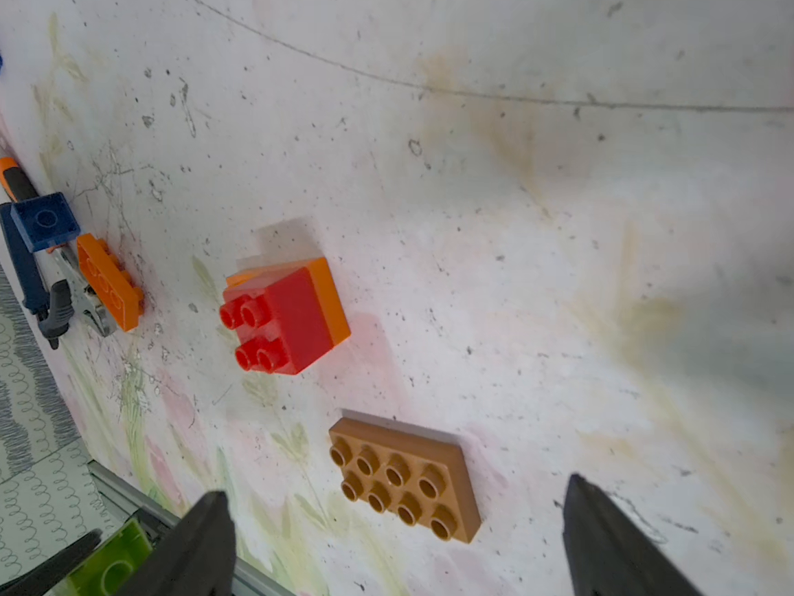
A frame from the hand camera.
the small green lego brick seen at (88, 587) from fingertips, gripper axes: Left: 13.0 centimeters, down: 11.7 centimeters, forward: 5.1 centimeters
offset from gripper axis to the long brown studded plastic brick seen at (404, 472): Right: 0.2 centimeters, down: 5.8 centimeters
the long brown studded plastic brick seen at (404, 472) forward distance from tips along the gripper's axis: 5.7 centimeters
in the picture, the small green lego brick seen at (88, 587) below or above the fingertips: Below
